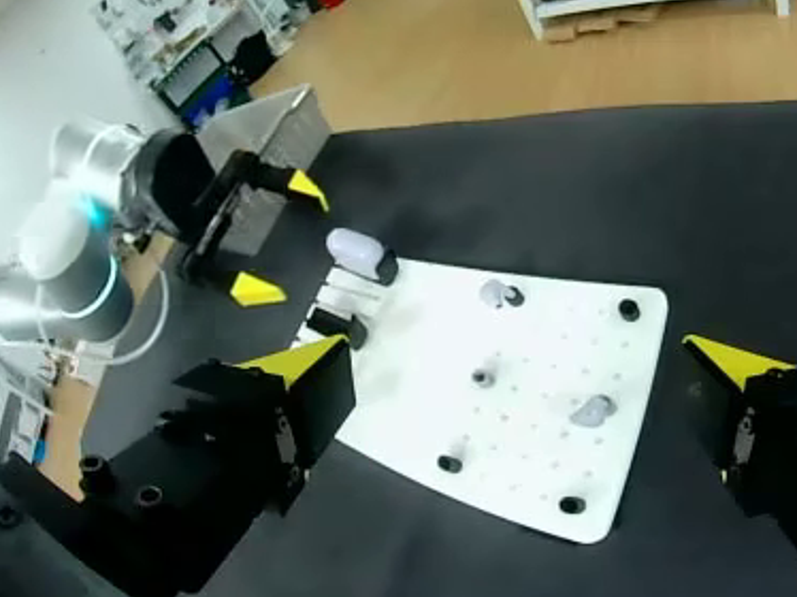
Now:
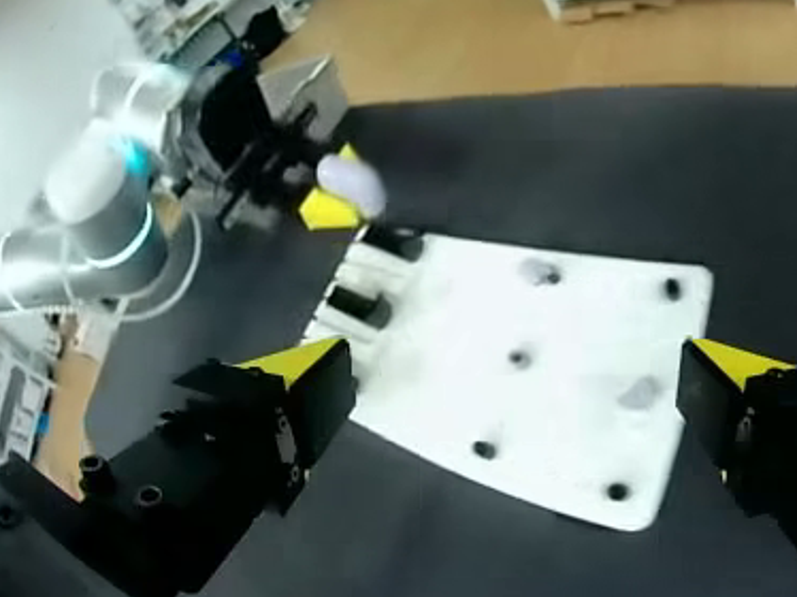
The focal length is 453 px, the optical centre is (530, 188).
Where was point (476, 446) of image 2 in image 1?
[441, 460]
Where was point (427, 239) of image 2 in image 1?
[401, 263]
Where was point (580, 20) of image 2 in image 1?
[563, 38]
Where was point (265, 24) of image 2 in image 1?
[253, 49]
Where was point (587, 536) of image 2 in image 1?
[549, 547]
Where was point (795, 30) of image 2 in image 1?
[777, 41]
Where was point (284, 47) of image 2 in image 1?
[272, 72]
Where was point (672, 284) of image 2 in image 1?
[629, 305]
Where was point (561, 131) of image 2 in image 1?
[526, 156]
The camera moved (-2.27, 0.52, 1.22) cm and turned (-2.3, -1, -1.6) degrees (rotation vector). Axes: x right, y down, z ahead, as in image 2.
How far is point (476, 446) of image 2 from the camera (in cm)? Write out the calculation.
Match in image 1: (441, 460)
Lens distortion: too large to triangulate
Depth: about 22.7 cm
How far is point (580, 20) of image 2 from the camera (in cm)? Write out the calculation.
Match in image 1: (563, 38)
Lens distortion: too large to triangulate
Depth: about 196.4 cm
